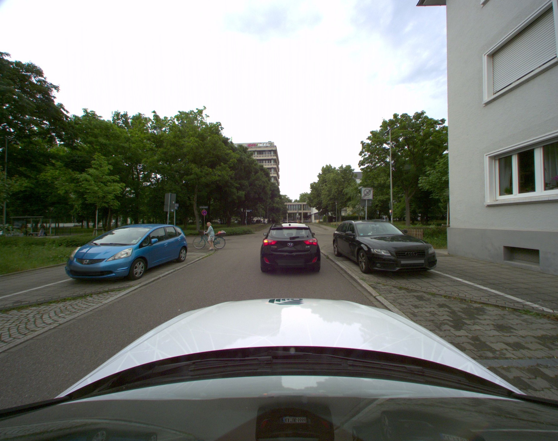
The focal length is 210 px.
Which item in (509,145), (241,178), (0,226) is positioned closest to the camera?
(509,145)

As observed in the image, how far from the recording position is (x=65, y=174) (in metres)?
26.0

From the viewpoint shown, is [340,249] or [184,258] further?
[184,258]

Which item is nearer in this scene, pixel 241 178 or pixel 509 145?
pixel 509 145

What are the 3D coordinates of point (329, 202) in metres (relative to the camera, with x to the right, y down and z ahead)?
(9.42, -3.25, 42.39)

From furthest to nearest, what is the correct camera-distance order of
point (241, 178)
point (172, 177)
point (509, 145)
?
point (241, 178) → point (172, 177) → point (509, 145)

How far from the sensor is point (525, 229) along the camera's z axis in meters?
5.44

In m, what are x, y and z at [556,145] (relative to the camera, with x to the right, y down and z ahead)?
(6.29, -1.68, 4.80)

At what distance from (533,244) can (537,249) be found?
0.15 meters

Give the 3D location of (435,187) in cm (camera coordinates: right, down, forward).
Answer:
(1085, -224, 1482)

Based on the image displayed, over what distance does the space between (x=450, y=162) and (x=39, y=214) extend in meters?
48.0

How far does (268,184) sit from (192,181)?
38.1ft

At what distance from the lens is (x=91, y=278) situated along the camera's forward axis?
5.23m

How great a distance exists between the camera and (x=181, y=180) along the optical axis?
2529cm

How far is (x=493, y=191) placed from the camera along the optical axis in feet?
21.1

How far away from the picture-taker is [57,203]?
109 ft

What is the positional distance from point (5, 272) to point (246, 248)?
8482mm

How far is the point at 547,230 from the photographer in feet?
16.2

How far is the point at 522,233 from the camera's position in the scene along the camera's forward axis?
5.45 metres

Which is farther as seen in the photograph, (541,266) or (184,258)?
(184,258)

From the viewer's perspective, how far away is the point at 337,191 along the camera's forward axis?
137ft

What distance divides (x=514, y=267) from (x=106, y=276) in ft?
34.8

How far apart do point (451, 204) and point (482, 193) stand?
49.2 inches
